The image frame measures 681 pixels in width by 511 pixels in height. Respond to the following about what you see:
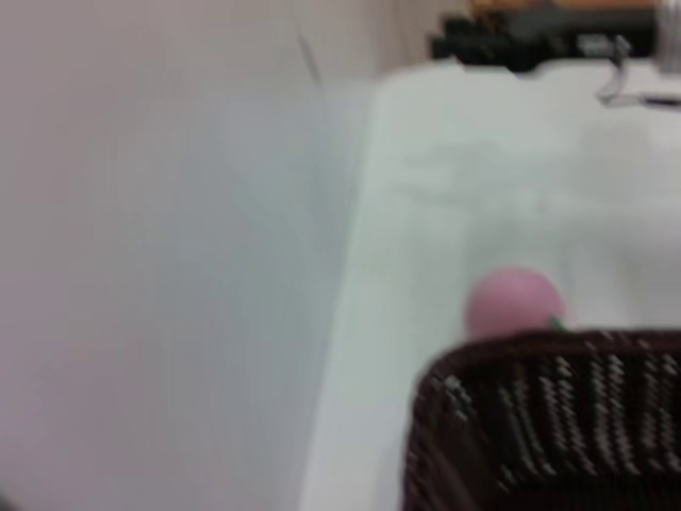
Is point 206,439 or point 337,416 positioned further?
point 337,416

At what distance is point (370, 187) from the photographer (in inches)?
24.43

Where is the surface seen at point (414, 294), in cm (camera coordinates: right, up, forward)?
(6.5, -2.9, 51.7)

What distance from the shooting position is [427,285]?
52.0 cm

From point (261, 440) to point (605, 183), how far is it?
359mm

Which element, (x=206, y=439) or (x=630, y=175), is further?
(x=630, y=175)

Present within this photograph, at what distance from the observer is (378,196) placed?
2.009 feet

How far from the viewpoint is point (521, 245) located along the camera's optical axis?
1.728 feet

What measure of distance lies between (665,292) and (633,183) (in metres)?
0.119

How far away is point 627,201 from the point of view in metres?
0.525

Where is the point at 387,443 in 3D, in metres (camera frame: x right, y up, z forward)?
(0.037, -0.125, 0.439)

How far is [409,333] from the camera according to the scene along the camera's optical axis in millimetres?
493

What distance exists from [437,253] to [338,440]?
180mm

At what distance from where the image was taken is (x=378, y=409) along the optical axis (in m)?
0.456

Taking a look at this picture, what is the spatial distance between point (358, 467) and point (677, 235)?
0.291 m

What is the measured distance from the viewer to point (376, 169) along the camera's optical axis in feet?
2.096

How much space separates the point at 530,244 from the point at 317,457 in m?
0.238

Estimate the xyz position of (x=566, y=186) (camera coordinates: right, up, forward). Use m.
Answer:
(0.199, 0.061, 0.556)

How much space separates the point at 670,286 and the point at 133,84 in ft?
1.239

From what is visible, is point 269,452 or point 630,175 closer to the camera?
point 269,452

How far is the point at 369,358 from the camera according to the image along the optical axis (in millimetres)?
487
